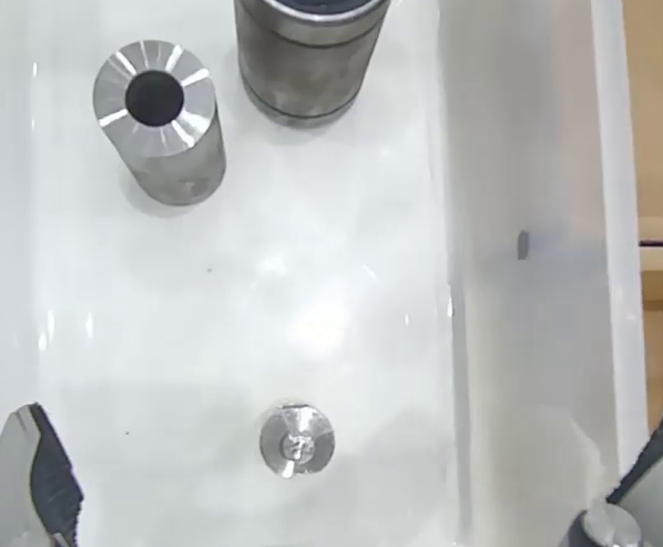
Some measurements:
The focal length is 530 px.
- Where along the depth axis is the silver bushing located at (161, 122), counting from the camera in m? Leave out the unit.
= 0.187
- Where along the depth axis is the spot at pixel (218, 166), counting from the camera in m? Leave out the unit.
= 0.212
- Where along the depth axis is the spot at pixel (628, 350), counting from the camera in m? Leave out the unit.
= 0.130
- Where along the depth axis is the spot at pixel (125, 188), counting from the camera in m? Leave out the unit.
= 0.220
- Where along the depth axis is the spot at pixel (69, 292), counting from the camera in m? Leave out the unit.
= 0.211
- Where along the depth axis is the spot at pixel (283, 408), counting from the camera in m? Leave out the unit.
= 0.212
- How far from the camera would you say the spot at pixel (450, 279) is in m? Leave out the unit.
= 0.227
